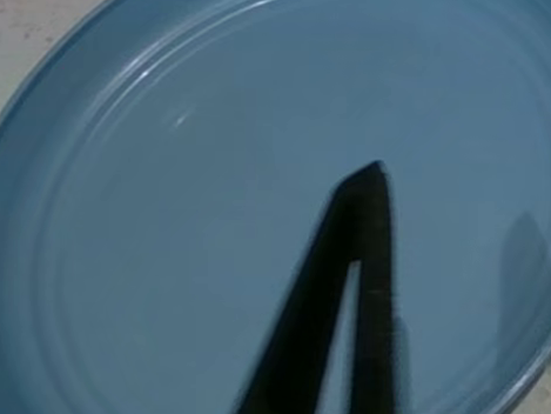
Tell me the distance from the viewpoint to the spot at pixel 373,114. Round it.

The spot at pixel 373,114 sits about 24cm away.

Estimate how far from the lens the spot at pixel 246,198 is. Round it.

Roughly 24cm from the viewpoint.

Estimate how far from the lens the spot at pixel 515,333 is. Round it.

It's roughly 19cm from the lens.

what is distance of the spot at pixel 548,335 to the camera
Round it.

17cm, roughly.

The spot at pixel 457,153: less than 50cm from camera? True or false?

True.

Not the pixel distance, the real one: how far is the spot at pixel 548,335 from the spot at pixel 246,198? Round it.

About 11cm apart.

